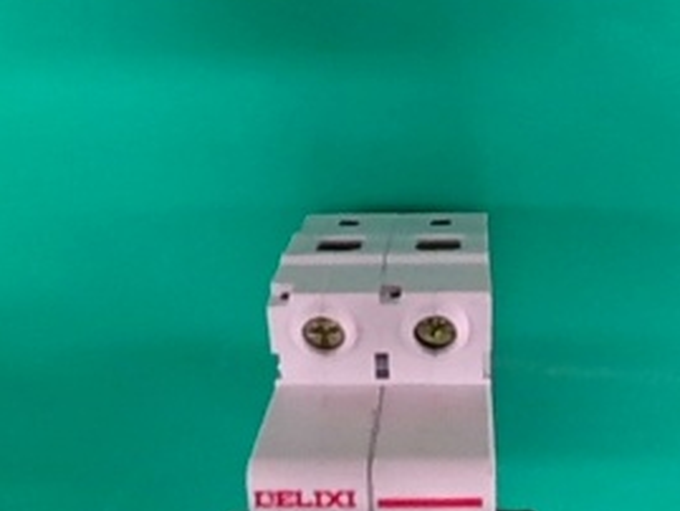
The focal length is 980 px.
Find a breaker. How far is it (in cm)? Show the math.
Position in the image: (372, 497)
Opposite edges: (248, 475), (494, 475)
Apparent span = 494 − 248 = 246 px
Actual span ≈ 3.5 cm
Distance = focal length × actual span / apparent span = 980 × 3.5 / 246 = 13.9 cm
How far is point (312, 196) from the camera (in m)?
0.202
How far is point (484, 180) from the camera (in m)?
0.198
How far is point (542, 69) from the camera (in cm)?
19.0
